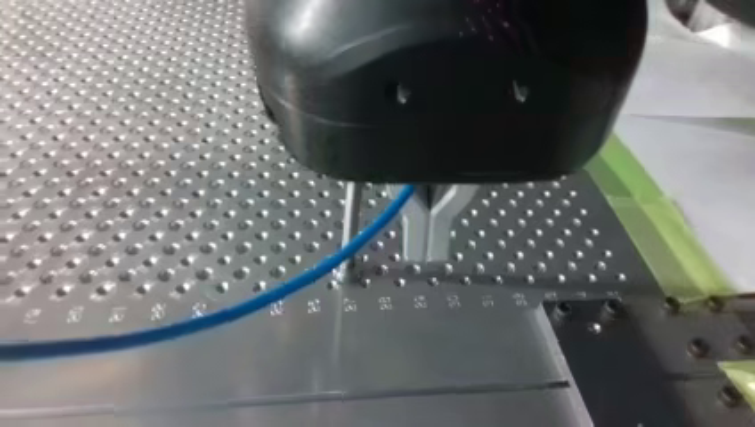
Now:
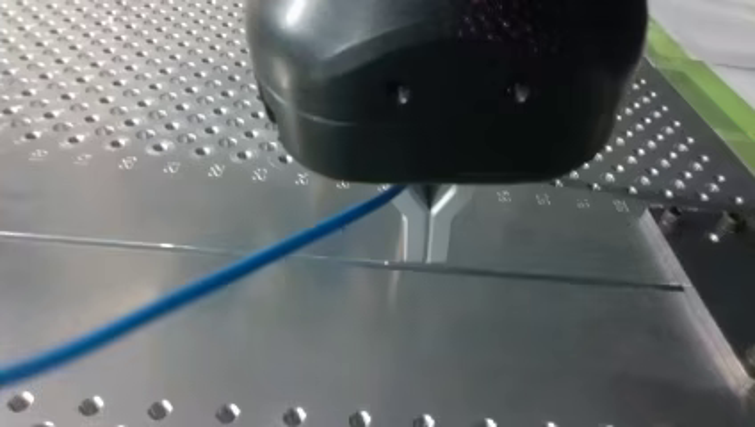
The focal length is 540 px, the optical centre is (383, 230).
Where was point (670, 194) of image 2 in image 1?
[563, 279]
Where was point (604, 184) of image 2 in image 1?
[506, 275]
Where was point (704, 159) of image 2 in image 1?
[594, 233]
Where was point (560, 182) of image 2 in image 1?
[468, 279]
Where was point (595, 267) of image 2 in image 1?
[497, 370]
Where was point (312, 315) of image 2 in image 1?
out of view
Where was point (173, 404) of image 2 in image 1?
out of view
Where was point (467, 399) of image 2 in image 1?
out of view
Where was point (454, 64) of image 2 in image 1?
on the gripper
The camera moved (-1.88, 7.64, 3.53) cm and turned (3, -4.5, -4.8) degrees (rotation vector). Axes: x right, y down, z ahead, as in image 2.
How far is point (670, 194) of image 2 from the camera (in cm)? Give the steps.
In image 1: (563, 279)
Lens distortion: small
Without the rotation = (563, 279) rotated by (-3, 4.5, 4.8) degrees = (607, 327)
Parallax in y = 327 − 194 = 133 px
Pixels from centre = 327 − 230 = 97 px
Depth = (focal length × move down − pixels from centre × move ahead) / parallax = (540 × 7.64 − 97 × 3.53) / 133 = (4125.6 − 342.41) / 133 = 3783.19 / 133 = 28.4 cm
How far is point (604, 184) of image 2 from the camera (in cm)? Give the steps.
In image 1: (506, 275)
Lens distortion: small
Without the rotation = (506, 275) rotated by (-3, 4.5, 4.8) degrees = (547, 317)
Parallax in y = 317 − 184 = 133 px
Pixels from centre = 317 − 230 = 87 px
Depth = (focal length × move down − pixels from centre × move ahead) / parallax = (540 × 7.64 − 87 × 3.53) / 133 = (4125.6 − 307.11) / 133 = 3818.49 / 133 = 28.7 cm
